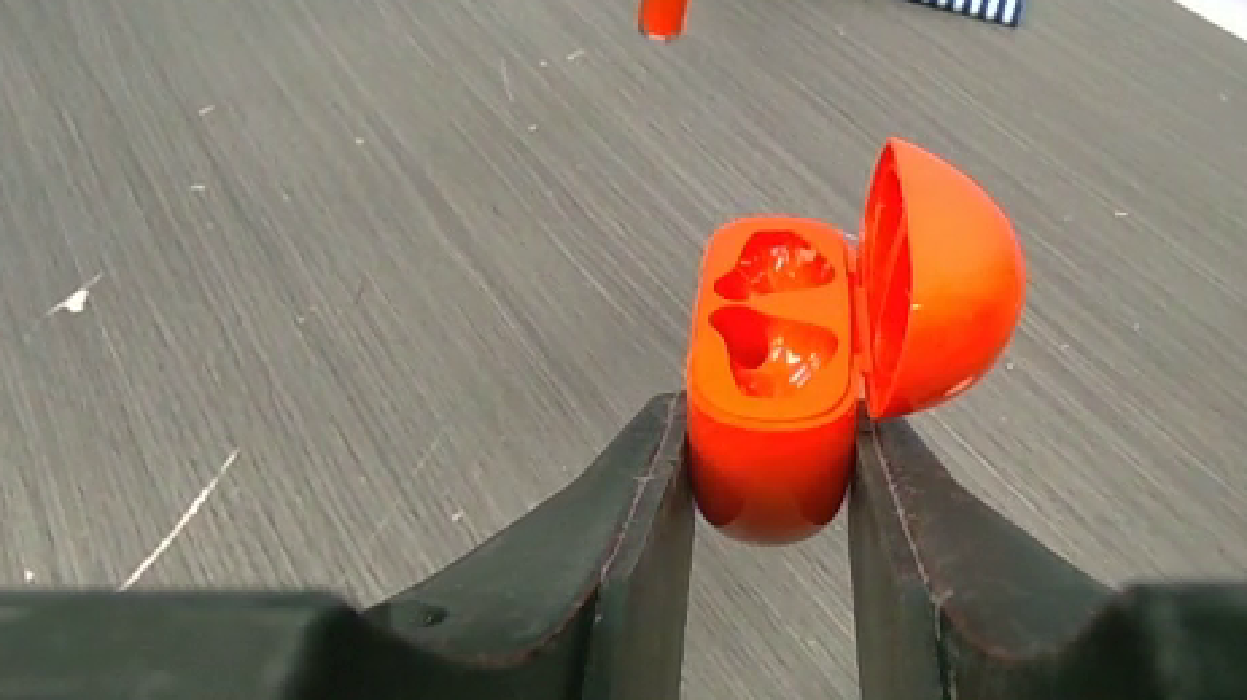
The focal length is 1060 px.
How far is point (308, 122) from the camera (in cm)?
45.4
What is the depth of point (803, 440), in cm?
11.8
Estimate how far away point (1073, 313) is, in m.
0.42
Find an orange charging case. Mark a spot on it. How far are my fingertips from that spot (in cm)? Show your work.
Where the fingertips would meet: pixel (770, 421), depth ≈ 14.9 cm
Orange charging case: pixel (814, 324), depth ≈ 12.9 cm
Forward = object depth - fingertip depth = 12.9 - 14.9 = -2.0 cm
Right of the fingertips ≈ 0.6 cm
Down from the fingertips ≈ -1.4 cm
Distance = √(forward² + right² + down²) = √((-2.0)² + 0.6² + (-1.4)²) = 2.5 cm
